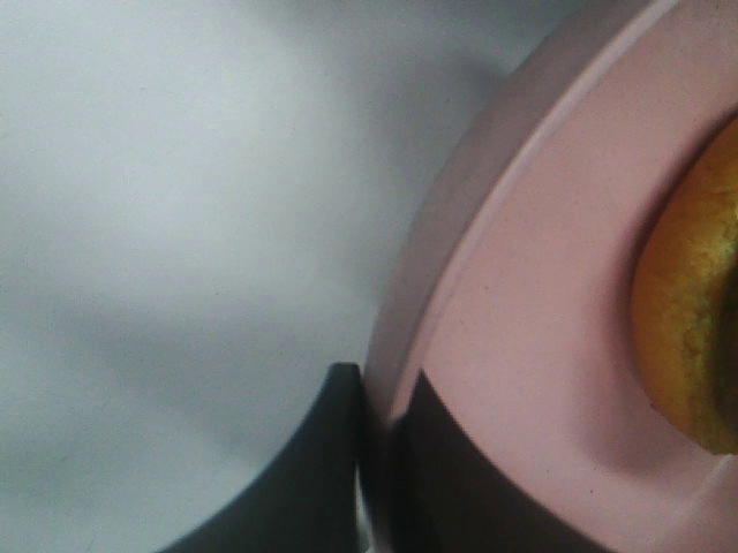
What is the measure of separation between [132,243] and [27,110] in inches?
2.04

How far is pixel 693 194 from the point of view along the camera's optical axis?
0.428 ft

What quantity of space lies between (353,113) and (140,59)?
79mm

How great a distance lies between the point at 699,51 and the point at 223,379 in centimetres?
19.6

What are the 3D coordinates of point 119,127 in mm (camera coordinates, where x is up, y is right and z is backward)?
(41, -81, -188)

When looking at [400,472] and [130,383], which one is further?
[130,383]

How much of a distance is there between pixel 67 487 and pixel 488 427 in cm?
17.3

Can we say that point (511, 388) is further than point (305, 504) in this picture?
Yes

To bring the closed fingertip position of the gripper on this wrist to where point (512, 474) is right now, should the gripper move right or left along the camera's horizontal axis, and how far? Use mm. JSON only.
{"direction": "right", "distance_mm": 33}

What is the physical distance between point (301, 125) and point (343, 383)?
13.6 cm

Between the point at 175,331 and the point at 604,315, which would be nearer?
the point at 604,315

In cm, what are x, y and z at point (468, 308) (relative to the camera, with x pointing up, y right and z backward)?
(-1.1, 2.0, -11.6)

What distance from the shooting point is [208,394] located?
0.769 ft

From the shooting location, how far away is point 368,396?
0.333ft

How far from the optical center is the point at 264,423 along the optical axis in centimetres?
25.2

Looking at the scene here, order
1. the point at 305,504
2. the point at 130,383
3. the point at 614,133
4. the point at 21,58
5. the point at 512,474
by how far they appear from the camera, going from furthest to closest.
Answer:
1. the point at 130,383
2. the point at 21,58
3. the point at 512,474
4. the point at 614,133
5. the point at 305,504

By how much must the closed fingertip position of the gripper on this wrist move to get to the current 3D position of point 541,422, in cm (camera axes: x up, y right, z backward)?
(-0.8, 4.0, -1.6)

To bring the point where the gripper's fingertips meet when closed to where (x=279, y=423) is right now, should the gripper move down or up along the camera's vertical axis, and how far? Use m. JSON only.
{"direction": "down", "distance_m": 0.044}

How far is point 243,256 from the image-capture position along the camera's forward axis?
223 mm

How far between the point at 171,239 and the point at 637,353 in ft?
0.506

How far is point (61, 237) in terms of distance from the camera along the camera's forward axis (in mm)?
190

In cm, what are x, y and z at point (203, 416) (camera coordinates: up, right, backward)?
(-6.6, -6.8, -23.6)

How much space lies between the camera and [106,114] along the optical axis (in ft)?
0.607

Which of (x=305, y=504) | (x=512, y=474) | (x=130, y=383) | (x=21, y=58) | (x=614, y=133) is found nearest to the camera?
(x=305, y=504)

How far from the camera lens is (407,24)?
0.744 ft

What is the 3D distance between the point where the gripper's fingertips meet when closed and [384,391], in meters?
0.027

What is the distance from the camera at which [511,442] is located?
133mm
